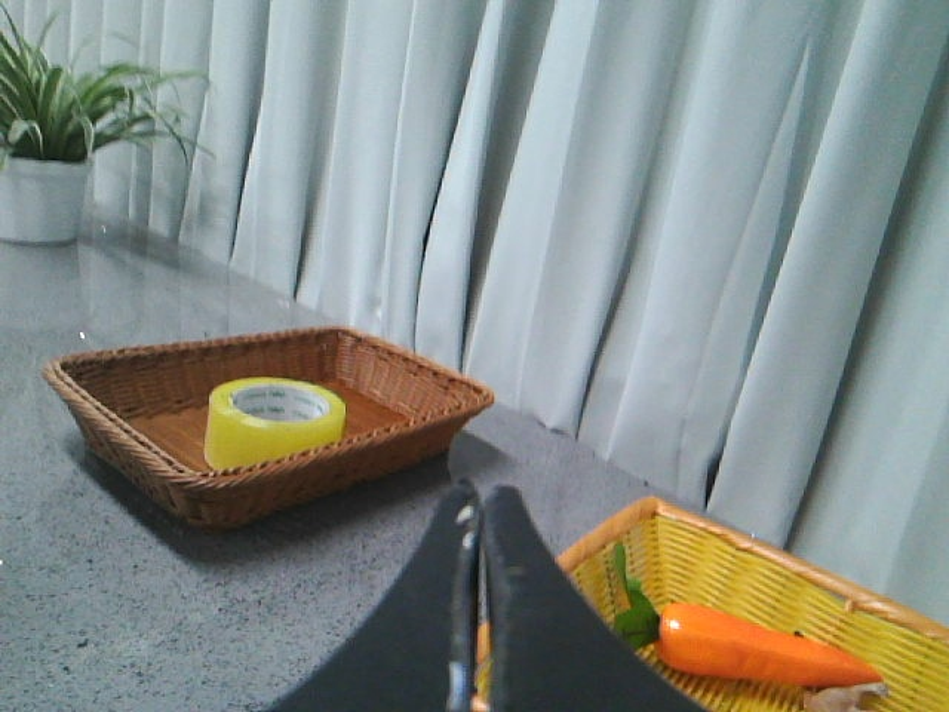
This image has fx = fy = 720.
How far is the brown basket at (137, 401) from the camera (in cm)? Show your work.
Physical size ≈ 33.3 cm
Edge pixels: (91, 447), (489, 404)
Size in pixels = √((489 - 91)² + (447 - 404)²) = 400 px
Depth = focal length · physical size / size in pixels = 720 · 33.3 / 400 = 59.9 cm
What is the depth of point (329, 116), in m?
1.116
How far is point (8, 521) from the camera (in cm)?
49.1
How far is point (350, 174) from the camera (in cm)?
103.1
